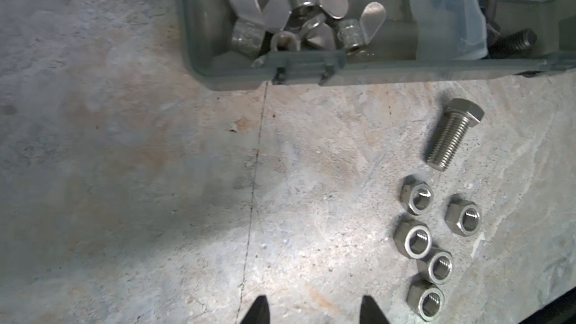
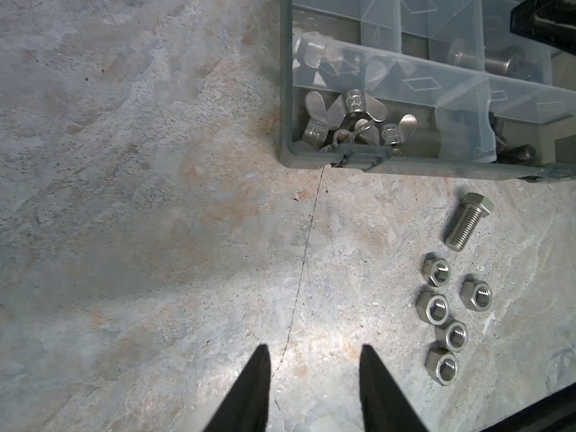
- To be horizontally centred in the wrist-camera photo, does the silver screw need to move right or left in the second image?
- Left
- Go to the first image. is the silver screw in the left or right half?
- Right
